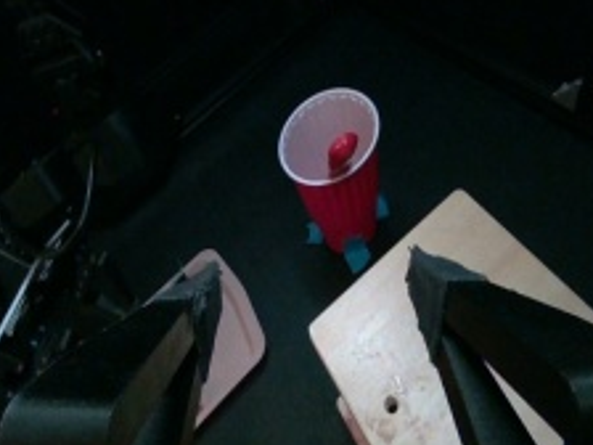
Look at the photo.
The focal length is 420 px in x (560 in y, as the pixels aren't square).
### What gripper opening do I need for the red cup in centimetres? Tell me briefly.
The true width of the red cup is 8.9 cm.

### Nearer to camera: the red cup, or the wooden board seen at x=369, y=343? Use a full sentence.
The red cup and the wooden board seen at x=369, y=343 differ in depth, and the closer of them is the wooden board.

